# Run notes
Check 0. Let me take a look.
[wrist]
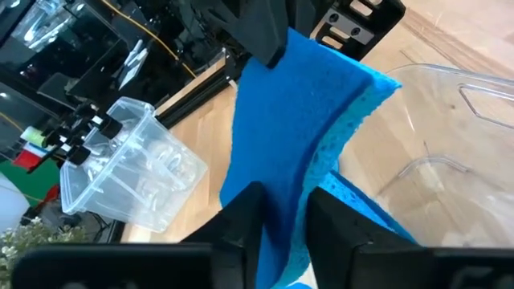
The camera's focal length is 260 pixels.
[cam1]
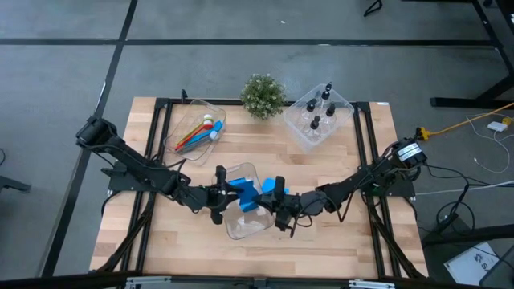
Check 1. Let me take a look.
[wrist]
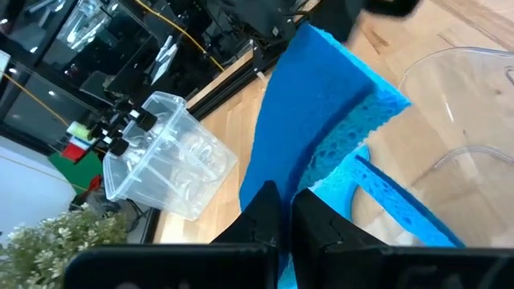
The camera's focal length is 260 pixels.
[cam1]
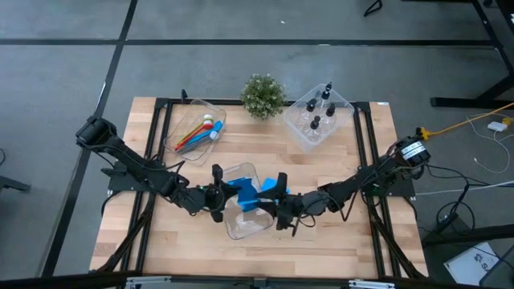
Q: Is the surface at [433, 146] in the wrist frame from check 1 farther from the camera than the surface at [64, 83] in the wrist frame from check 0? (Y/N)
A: N
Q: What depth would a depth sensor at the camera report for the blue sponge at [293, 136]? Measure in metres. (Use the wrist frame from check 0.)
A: 0.09 m
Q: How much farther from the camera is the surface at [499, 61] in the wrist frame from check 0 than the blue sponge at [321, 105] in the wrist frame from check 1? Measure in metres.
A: 0.18 m
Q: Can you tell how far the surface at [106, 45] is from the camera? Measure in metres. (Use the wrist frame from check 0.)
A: 3.39 m
